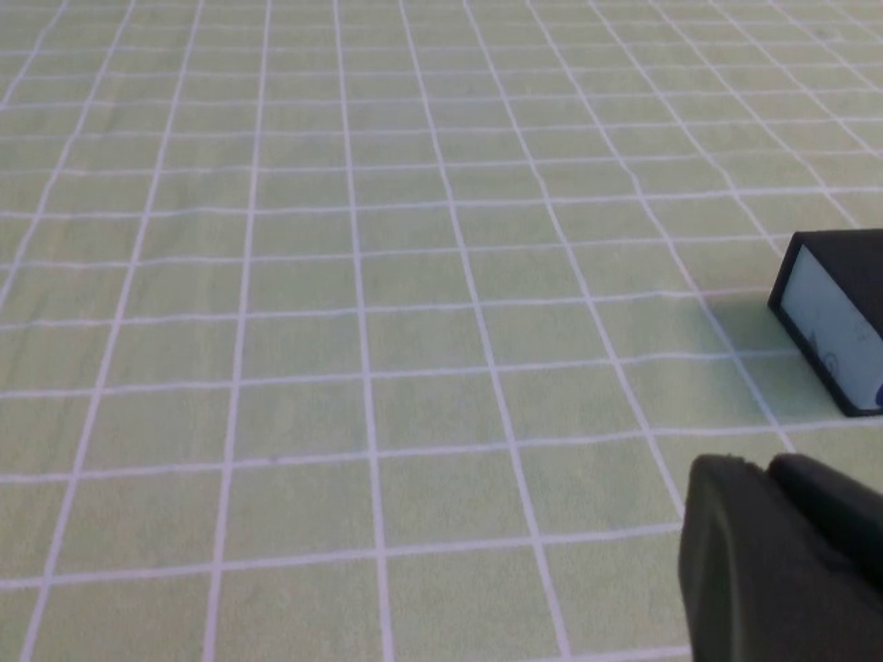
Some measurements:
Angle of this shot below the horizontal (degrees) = 39
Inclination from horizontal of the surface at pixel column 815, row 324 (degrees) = 84
